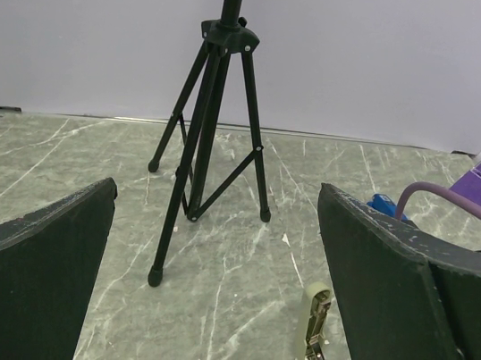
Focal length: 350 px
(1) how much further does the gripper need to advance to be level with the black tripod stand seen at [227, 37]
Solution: The black tripod stand seen at [227, 37] is 0.240 m ahead.
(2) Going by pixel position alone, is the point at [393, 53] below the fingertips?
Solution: No.
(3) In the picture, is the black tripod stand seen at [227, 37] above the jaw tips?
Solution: Yes.
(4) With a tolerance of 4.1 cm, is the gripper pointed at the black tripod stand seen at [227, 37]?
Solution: No
